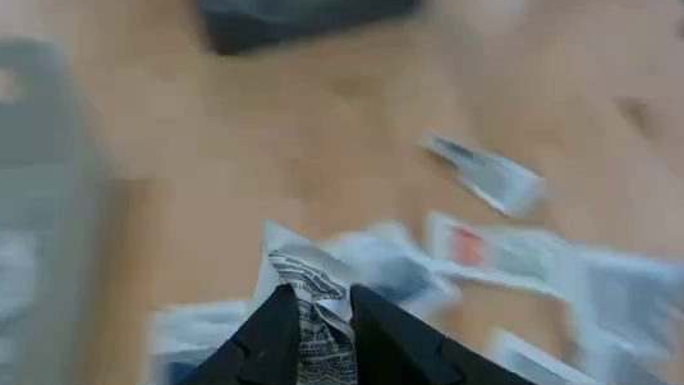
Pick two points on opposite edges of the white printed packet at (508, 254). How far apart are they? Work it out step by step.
Actual size ≈ 6.8 cm
Edge pixels: (426, 239), (571, 267)
Apparent size = √((571 − 426)² + (267 − 239)²) = 148 px
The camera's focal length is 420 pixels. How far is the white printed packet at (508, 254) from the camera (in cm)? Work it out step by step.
Depth = focal length × actual size / apparent size = 420 × 6.8 / 148 = 19.3 cm
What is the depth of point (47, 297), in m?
0.16
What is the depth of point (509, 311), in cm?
18.8
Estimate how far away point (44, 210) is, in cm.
23.0
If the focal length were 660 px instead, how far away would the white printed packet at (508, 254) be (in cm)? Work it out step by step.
Depth = focal length × actual size / apparent size = 660 × 6.8 / 148 = 30.3 cm
